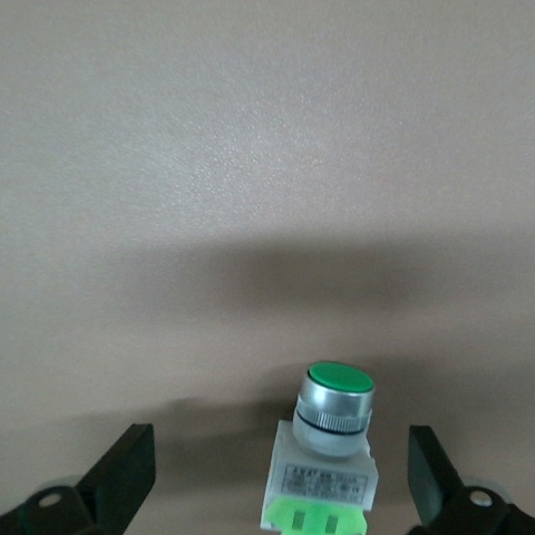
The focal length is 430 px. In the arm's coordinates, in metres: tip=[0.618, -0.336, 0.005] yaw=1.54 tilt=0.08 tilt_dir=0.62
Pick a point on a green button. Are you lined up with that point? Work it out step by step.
Green button: pixel (342, 378)
Going straight down, the gripper lands at: (282, 435)
Gap right in the image ≈ 0.023 m
Gap up in the image ≈ 0.022 m
Image right, in the arm's axes = (cos(yaw), sin(yaw)) = (cos(1.54), sin(1.54)) = (0.031, 1.000)
Image up, in the arm's axes = (-sin(yaw), cos(yaw)) = (-1.000, 0.031)
Move = gap right · image right + gap up · image up = 0.023 · (0.031, 1.000) + 0.022 · (-1.000, 0.031) = (-0.021, 0.024) m
Goal = tip + move = (0.618, -0.336) + (-0.021, 0.024) = (0.597, -0.312) m
Length of the move = √((-0.021)² + 0.024²) = 0.032 m
Lined up (within 0.02 m)? 0.032 ≥ 0.02, so no
